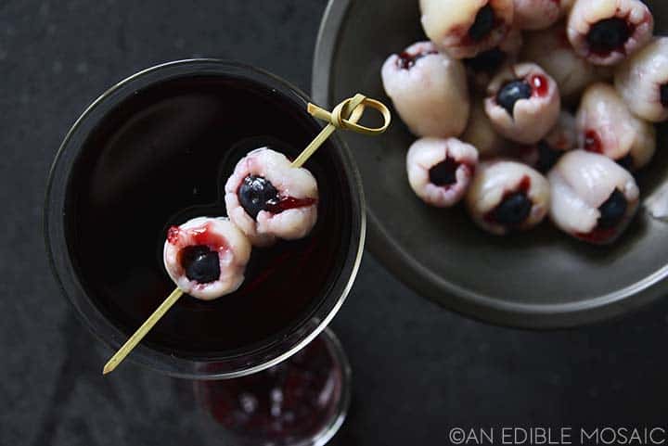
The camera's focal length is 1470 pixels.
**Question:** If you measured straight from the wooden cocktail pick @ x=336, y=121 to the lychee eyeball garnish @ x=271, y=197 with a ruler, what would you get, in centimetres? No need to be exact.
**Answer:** 3 centimetres.

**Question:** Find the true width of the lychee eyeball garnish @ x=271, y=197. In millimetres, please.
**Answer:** 29 millimetres.

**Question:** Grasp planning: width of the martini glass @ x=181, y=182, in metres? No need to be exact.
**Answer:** 0.11 metres.

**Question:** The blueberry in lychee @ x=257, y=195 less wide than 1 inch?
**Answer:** Yes.

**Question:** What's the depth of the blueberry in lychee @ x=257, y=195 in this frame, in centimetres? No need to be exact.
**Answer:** 48 centimetres.

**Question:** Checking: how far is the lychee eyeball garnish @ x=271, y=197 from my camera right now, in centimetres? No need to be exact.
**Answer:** 48 centimetres.

